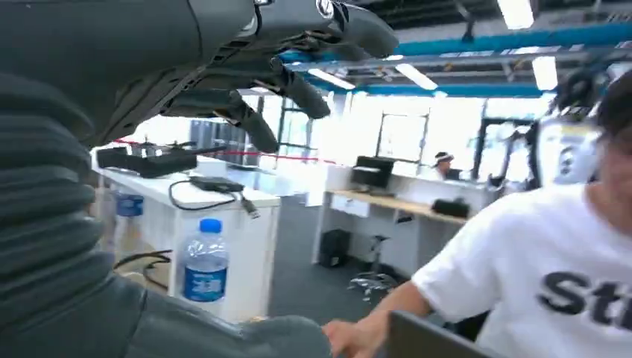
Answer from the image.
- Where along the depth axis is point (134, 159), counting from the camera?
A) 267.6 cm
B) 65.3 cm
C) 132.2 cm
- B)
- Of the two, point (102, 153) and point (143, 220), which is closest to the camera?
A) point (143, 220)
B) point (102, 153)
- B)
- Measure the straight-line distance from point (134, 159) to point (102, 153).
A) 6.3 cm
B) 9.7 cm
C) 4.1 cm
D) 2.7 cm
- B)
